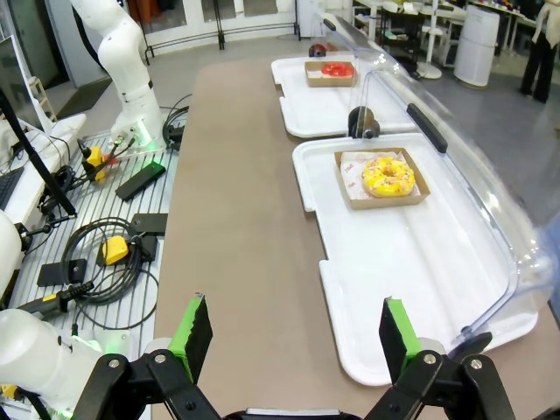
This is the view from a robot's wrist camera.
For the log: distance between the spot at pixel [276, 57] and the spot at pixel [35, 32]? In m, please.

about 4.45 m

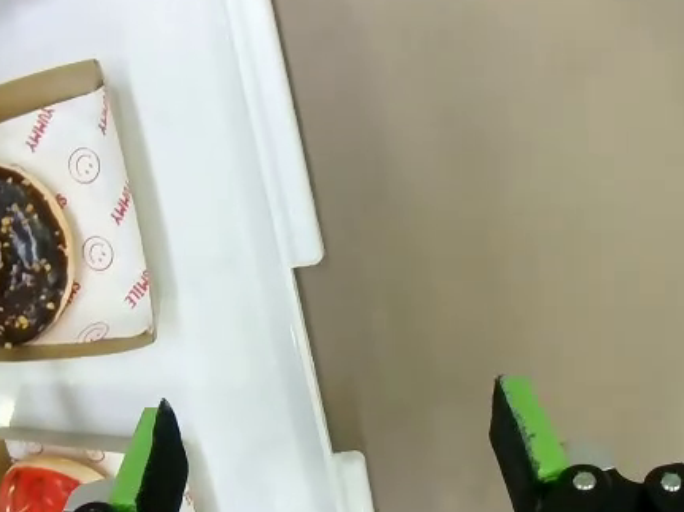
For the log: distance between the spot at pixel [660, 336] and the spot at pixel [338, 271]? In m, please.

about 0.18 m

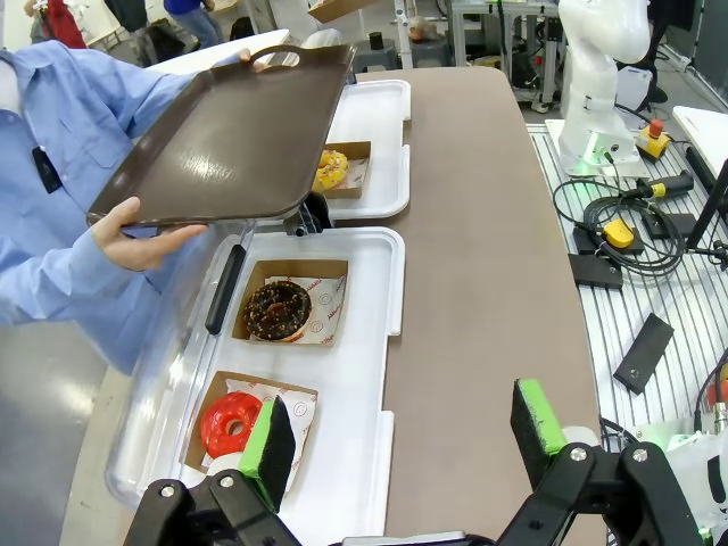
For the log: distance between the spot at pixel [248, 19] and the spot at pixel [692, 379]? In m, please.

about 3.66 m

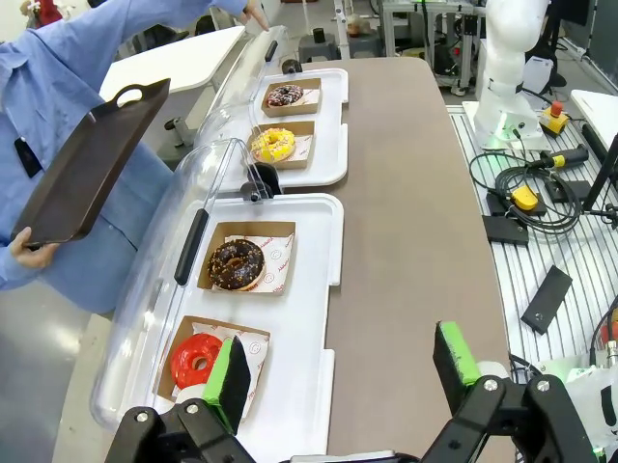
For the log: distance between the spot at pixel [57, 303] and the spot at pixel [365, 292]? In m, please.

about 1.99 m

